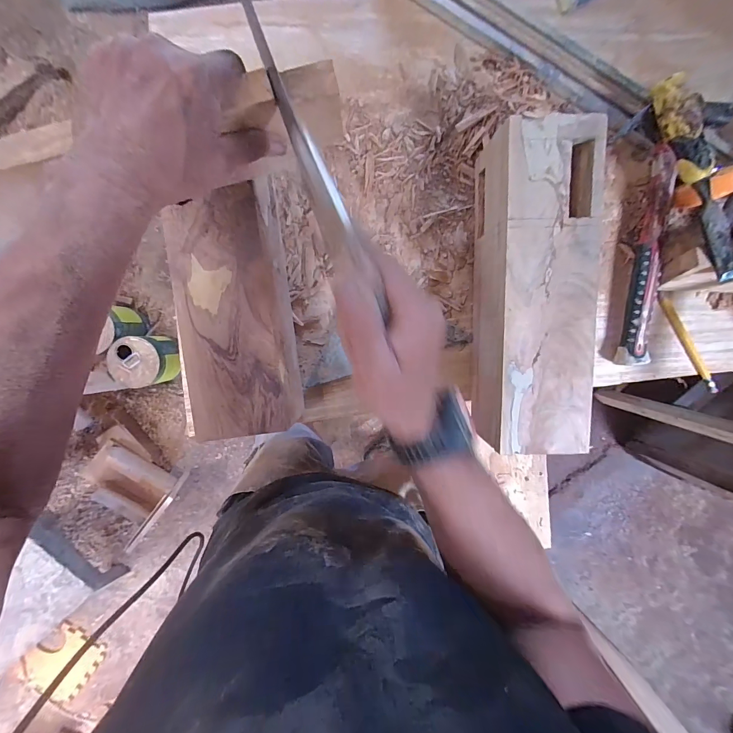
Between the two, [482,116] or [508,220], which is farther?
[482,116]

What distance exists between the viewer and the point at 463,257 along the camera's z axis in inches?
18.44

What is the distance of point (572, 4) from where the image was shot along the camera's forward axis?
1.422 feet

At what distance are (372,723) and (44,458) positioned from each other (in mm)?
258

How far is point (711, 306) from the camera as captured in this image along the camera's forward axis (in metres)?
0.471

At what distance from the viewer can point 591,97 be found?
1.419 ft

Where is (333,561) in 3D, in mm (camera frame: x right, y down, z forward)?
(-27, 161, 286)

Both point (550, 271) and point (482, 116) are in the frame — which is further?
point (482, 116)

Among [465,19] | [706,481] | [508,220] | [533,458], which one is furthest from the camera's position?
[706,481]

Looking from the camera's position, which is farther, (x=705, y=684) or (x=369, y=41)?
(x=705, y=684)

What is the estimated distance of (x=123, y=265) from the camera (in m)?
0.242

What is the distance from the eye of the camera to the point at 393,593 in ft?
0.833

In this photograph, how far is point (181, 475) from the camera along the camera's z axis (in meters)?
1.284

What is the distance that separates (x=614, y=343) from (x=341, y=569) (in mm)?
452

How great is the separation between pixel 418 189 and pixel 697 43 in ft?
1.300

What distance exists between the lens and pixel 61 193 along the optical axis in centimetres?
21.5

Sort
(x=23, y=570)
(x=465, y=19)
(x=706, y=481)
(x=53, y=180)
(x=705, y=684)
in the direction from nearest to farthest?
(x=53, y=180)
(x=465, y=19)
(x=23, y=570)
(x=706, y=481)
(x=705, y=684)

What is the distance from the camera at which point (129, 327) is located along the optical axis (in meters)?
1.104

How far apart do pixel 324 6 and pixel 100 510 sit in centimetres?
160.8

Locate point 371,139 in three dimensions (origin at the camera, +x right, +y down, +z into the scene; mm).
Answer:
(7, -295, 452)

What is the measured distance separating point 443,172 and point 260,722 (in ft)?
1.759

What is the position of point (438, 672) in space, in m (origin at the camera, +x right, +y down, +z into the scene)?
(0.043, 0.184, 0.209)

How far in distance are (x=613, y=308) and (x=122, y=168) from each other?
0.554 metres
